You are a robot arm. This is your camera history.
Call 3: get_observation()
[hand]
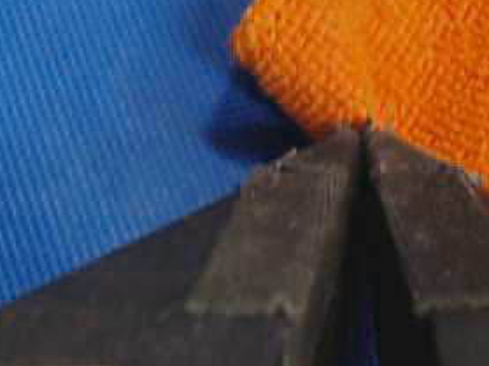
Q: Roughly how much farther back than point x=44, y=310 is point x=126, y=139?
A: 3.1 inches
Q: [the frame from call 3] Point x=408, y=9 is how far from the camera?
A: 6.1 inches
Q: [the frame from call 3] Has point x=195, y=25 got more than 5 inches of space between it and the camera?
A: yes
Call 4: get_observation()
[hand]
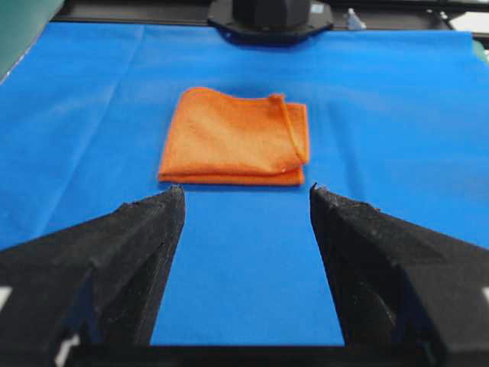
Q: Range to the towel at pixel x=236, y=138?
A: 20.4 inches
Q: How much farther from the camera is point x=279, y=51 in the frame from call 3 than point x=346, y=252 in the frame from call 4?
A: 0.9 inches
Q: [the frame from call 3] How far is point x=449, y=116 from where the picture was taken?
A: 5.9 inches
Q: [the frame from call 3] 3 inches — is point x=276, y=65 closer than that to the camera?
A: no
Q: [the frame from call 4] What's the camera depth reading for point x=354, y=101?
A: 24.5 inches
